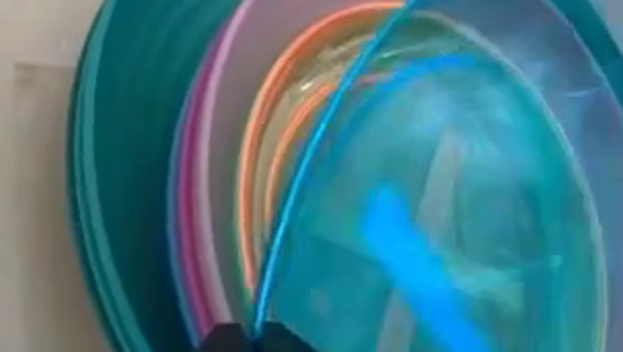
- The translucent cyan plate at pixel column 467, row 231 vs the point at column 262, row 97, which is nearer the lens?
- The point at column 262, row 97
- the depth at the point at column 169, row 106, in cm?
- Approx. 19.9 cm
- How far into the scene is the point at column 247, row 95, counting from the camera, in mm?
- Approx. 183 mm
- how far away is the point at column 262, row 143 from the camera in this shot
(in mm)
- Approx. 184 mm
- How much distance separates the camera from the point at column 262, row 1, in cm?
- Approx. 18.4 cm
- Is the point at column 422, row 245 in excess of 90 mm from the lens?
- Yep
